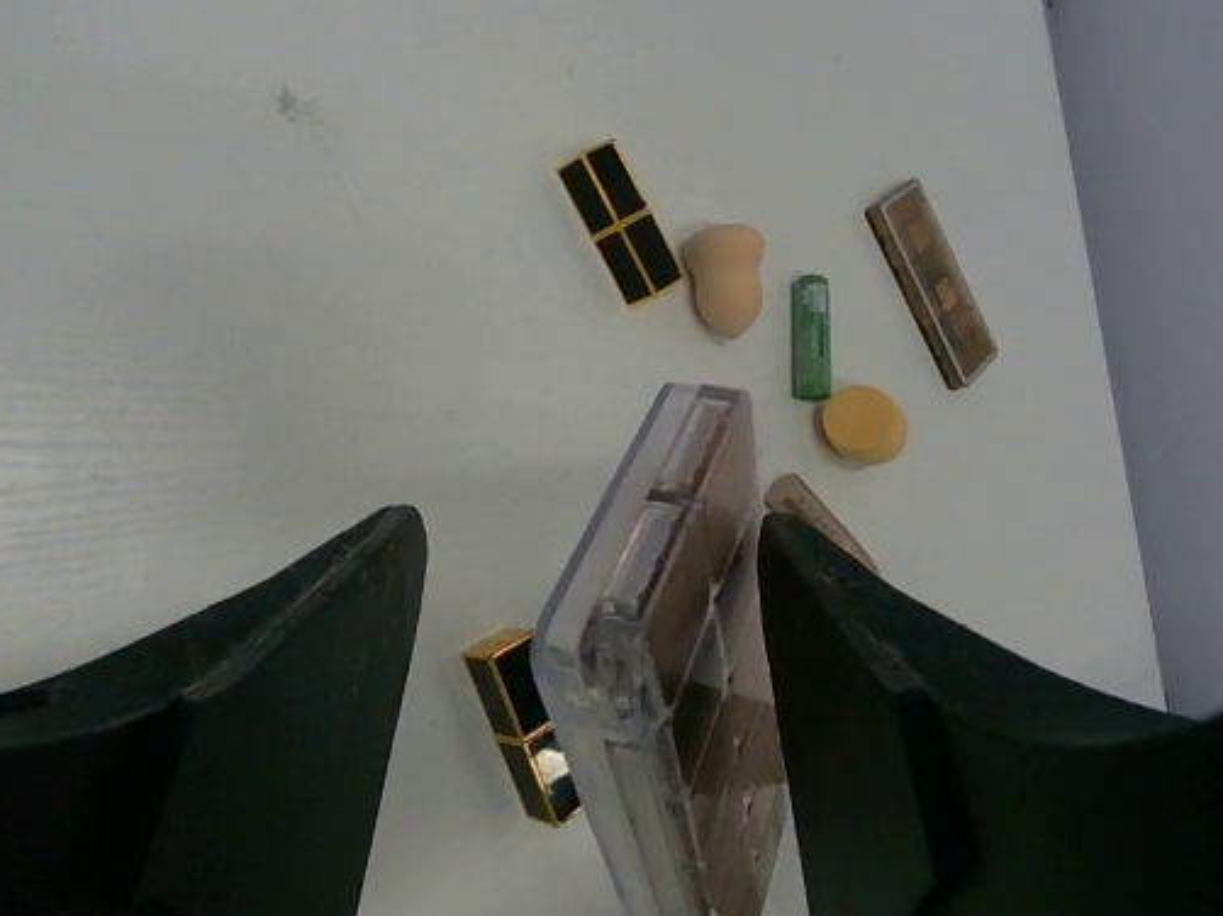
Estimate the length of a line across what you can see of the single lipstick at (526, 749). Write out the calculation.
Actual span ≈ 7.5 cm
Endpoints: (494, 634), (546, 822)
Apparent span = √((546 - 494)² + (822 - 634)²) = 195 px
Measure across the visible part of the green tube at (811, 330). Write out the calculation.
Actual span ≈ 6.9 cm
Endpoints: (811, 274), (811, 400)
Apparent span = 400 - 274 = 126 px
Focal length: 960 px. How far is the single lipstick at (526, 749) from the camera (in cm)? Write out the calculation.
Depth = focal length × actual span / apparent span = 960 × 7.5 / 195 = 36.9 cm
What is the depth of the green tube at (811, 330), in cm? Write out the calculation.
Depth = focal length × actual span / apparent span = 960 × 6.9 / 126 = 52.6 cm
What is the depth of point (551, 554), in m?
0.407
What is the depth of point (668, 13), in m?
0.501
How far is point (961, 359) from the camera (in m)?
0.595
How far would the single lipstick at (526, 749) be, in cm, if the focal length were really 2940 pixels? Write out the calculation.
Depth = focal length × actual span / apparent span = 2940 × 7.5 / 195 = 113.1 cm
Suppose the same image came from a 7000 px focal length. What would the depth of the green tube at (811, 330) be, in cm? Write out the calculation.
Depth = focal length × actual span / apparent span = 7000 × 6.9 / 126 = 383.3 cm
